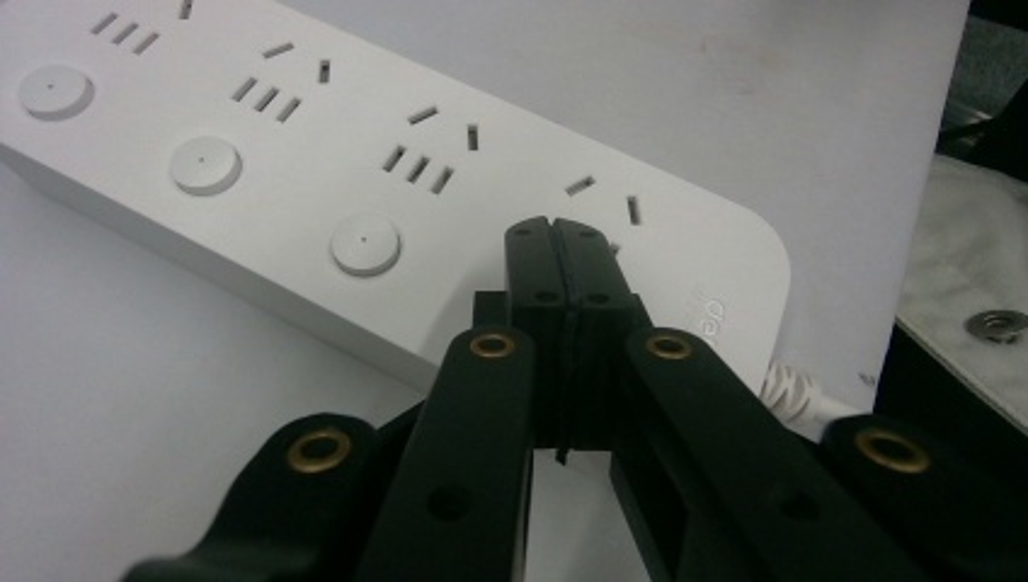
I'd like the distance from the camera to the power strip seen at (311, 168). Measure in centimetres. 12.1 cm
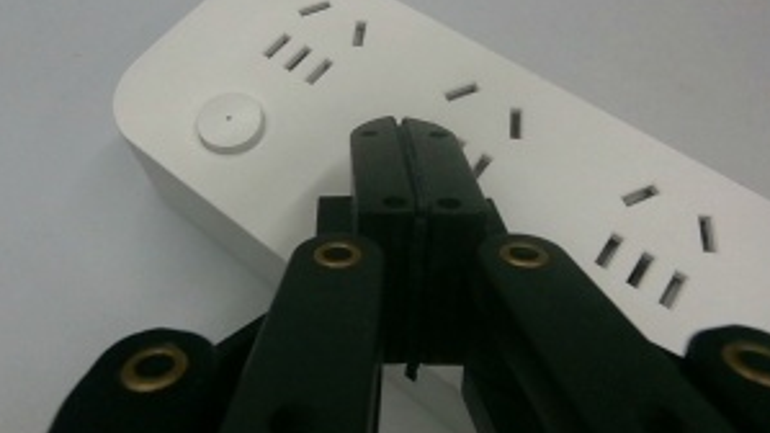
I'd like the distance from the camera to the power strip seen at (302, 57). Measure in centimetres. 13.2 cm
